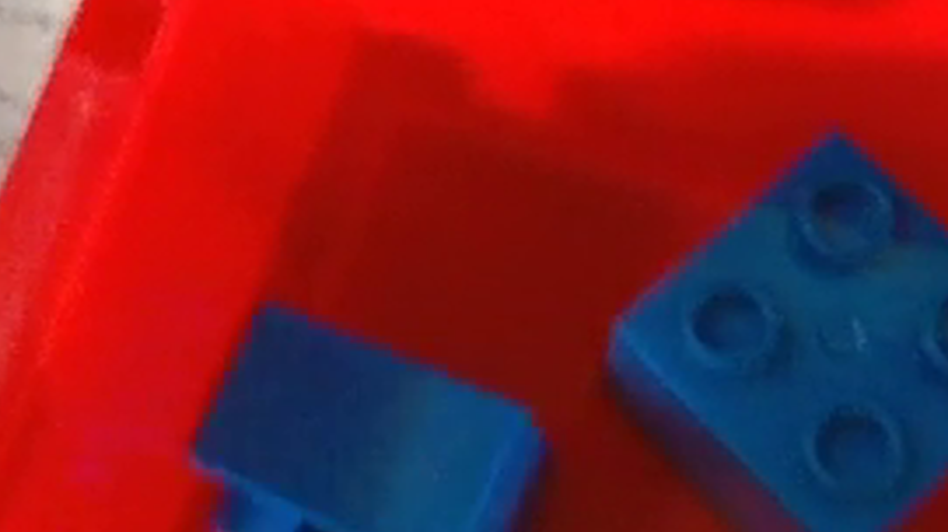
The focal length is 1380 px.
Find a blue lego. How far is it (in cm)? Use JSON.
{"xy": [830, 355], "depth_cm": 13.4}
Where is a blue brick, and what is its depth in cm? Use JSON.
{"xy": [334, 442], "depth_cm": 14.3}
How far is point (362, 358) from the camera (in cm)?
14.5
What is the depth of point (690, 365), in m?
0.136
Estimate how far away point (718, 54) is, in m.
0.139
